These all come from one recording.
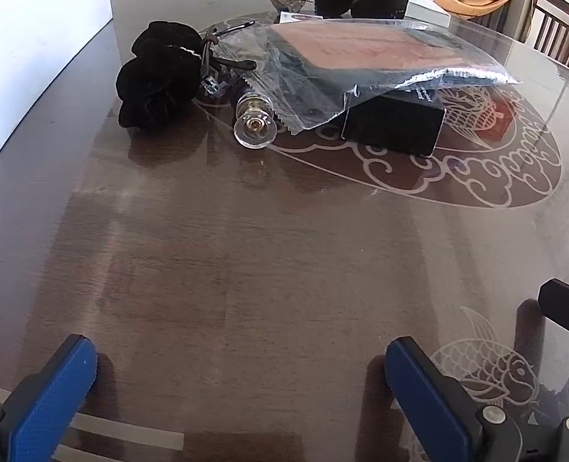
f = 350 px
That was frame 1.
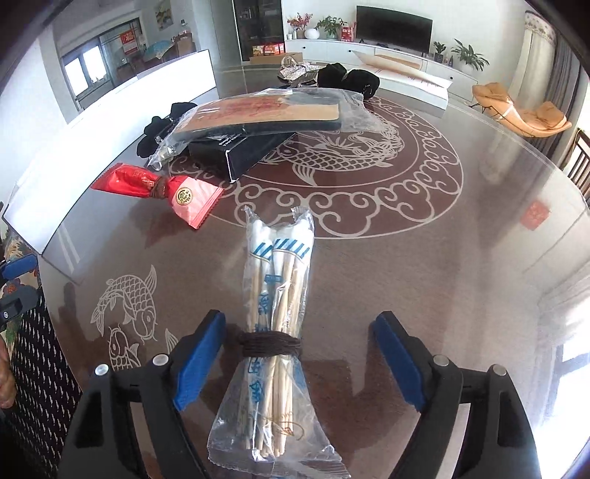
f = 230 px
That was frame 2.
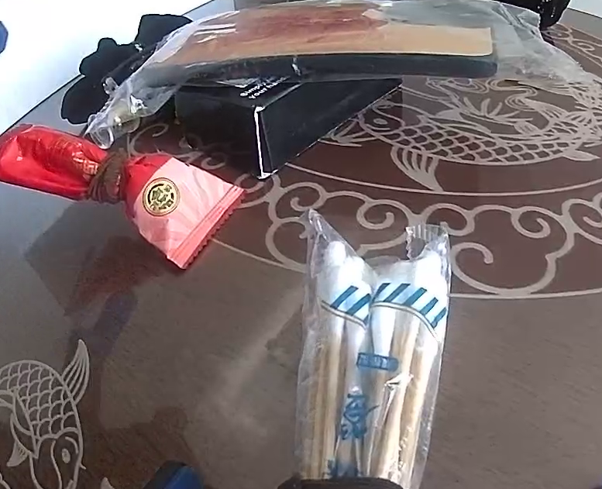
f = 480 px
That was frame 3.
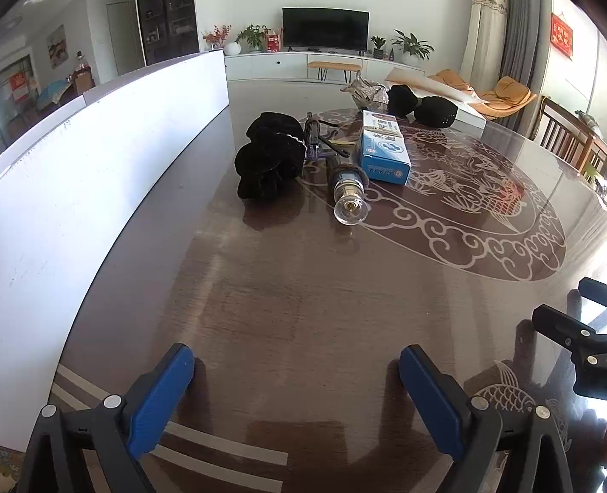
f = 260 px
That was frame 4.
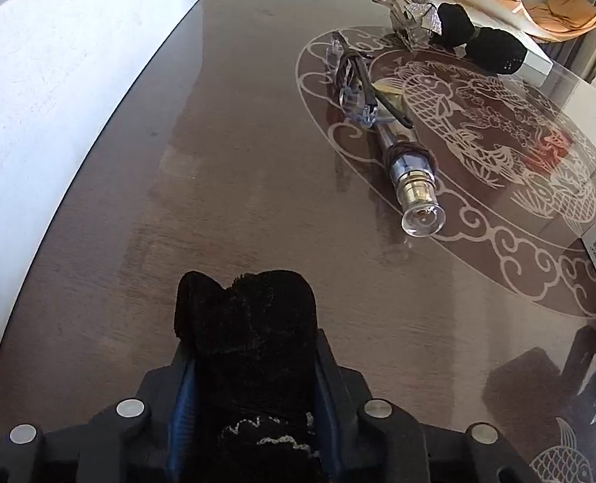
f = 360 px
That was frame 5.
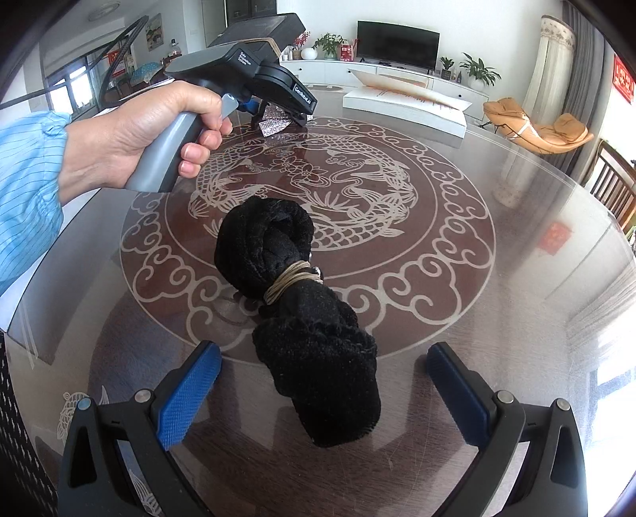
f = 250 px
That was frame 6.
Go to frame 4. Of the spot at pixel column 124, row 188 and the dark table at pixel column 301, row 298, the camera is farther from the spot at pixel column 124, row 188.
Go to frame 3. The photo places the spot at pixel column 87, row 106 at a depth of 27.9 cm.
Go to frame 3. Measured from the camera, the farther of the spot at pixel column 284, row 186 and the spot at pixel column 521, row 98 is the spot at pixel column 521, row 98.
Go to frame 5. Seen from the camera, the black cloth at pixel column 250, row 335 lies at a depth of 10.2 cm.
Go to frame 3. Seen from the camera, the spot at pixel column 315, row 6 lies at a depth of 23.4 cm.
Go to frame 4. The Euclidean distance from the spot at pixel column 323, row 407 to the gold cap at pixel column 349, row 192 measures 12.8 cm.
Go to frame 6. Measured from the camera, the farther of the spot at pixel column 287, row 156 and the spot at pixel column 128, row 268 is the spot at pixel column 287, row 156.
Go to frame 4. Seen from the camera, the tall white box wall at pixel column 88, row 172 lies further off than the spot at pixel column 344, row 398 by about 2.3 cm.
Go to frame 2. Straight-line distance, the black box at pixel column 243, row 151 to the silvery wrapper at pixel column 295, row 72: 22.6 cm.
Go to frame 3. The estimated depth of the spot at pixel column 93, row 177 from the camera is 18.0 cm.
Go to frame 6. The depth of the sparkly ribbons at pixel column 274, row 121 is 25.2 cm.
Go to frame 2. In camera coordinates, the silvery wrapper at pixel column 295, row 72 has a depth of 27.7 cm.
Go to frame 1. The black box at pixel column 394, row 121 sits 18.2 cm from the camera.
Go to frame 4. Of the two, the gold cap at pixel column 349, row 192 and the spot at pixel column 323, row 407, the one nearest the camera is the spot at pixel column 323, row 407.
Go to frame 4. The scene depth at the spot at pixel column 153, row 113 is 18.9 cm.
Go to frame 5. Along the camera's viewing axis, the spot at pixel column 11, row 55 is 8.5 cm out.
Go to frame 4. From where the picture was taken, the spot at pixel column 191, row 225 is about 17.8 cm away.
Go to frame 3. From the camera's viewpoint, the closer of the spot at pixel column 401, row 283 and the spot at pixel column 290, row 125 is the spot at pixel column 401, row 283.
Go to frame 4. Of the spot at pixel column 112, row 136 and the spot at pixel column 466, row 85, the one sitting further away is the spot at pixel column 466, row 85.
